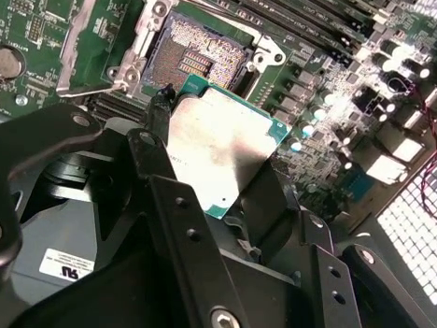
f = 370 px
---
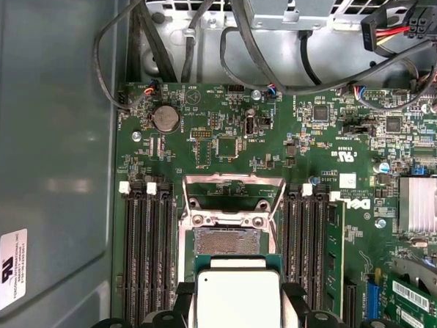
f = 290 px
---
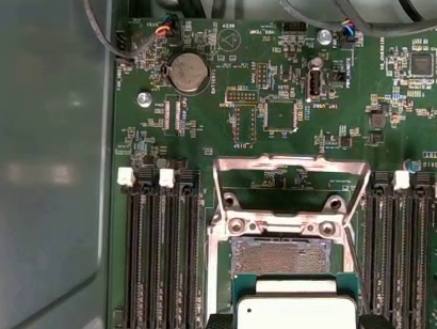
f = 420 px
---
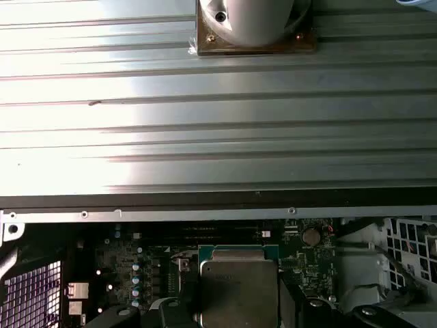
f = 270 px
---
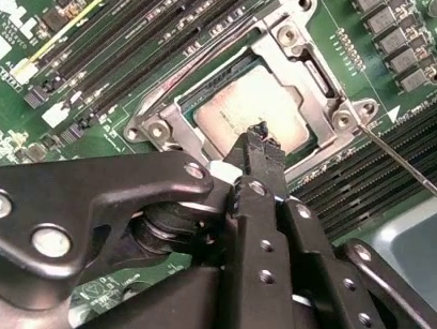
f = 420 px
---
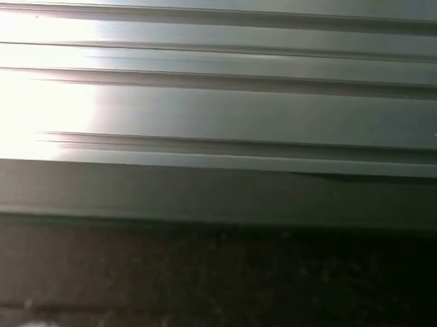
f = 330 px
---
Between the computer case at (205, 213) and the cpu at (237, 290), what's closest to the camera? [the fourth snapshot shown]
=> the cpu
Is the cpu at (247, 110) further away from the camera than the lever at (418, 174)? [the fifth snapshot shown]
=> yes
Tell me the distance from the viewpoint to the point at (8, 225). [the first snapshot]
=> 62mm
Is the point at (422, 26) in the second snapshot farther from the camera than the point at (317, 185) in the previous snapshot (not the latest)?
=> no
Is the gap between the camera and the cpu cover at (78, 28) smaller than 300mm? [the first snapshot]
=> yes
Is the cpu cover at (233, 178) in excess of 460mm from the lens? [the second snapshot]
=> no
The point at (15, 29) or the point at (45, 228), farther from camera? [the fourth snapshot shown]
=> the point at (15, 29)
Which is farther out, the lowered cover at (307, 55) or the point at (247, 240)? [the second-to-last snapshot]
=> the lowered cover at (307, 55)
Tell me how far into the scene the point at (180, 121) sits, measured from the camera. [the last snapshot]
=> 220mm
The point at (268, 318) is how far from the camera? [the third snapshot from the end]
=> 140mm
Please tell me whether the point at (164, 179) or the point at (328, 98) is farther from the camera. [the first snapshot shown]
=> the point at (328, 98)
